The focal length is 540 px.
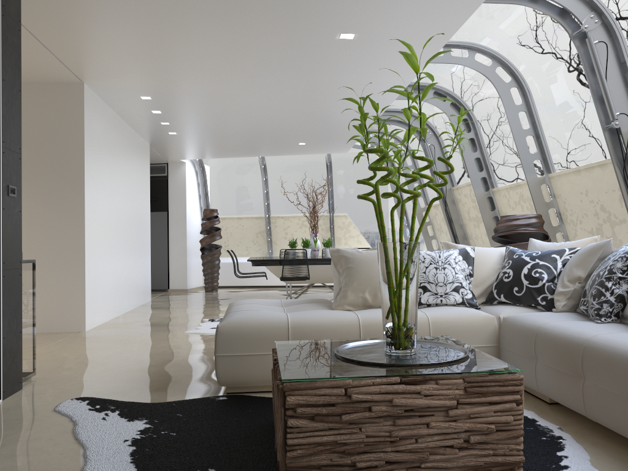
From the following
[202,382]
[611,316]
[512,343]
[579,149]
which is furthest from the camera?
[579,149]

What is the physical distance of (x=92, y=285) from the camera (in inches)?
260

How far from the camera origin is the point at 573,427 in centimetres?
272

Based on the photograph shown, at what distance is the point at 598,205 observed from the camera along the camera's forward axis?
559cm

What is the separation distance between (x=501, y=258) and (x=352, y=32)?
2462 mm

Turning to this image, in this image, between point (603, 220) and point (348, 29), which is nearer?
point (348, 29)

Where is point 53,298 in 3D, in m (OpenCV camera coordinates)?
(-3.01, 0.73, 6.27)

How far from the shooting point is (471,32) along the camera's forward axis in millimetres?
5931

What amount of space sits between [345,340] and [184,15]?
10.5ft

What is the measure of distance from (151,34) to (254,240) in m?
8.59

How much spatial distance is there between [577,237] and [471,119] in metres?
2.53

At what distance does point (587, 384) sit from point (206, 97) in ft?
18.9

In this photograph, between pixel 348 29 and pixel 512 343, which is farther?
pixel 348 29

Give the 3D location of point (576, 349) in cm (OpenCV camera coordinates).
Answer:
(131, 57, 271)

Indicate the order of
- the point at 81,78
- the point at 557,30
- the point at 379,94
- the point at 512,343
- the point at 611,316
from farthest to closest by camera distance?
the point at 379,94 → the point at 81,78 → the point at 557,30 → the point at 512,343 → the point at 611,316

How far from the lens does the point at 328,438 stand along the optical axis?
206 cm

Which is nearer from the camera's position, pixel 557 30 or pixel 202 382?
pixel 202 382

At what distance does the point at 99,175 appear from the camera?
6909 mm

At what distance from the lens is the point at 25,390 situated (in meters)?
3.62

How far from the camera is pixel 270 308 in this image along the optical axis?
4.01 metres

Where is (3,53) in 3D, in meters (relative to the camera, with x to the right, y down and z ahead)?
(-1.98, -1.16, 3.46)

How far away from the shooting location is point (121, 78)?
6.24 m

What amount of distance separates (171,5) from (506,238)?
4.04 m
